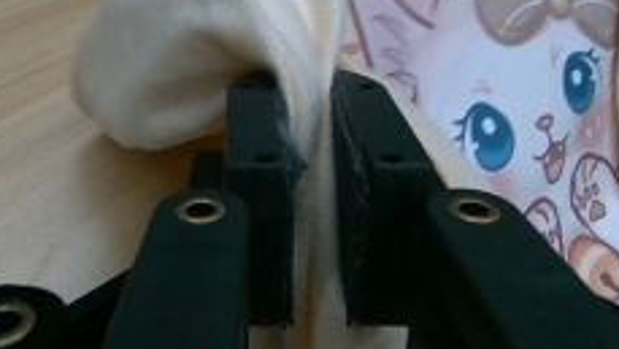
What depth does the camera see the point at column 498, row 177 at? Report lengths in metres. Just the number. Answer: 0.193
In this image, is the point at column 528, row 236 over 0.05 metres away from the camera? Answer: yep
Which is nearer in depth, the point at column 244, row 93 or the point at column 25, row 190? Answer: point at column 244, row 93
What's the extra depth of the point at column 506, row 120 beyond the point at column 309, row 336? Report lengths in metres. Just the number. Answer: 0.097
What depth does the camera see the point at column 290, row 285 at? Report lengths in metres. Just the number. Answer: 0.093
